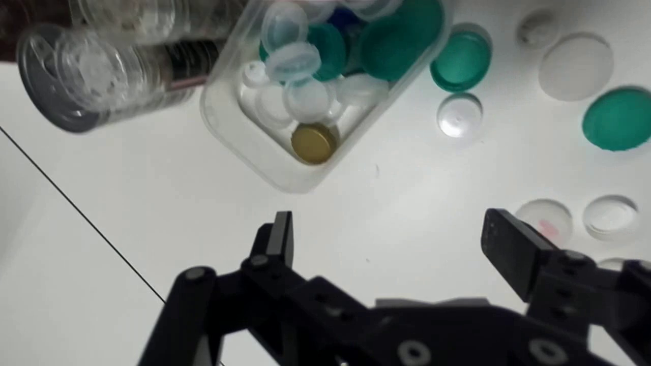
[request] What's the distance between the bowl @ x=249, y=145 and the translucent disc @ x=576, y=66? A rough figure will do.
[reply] Approx. 25 cm.
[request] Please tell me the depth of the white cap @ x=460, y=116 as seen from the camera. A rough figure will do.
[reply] Approx. 26 cm.
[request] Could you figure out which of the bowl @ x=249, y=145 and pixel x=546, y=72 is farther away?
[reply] The bowl @ x=249, y=145.
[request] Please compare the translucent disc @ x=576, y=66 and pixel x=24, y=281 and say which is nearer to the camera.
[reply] The translucent disc @ x=576, y=66.
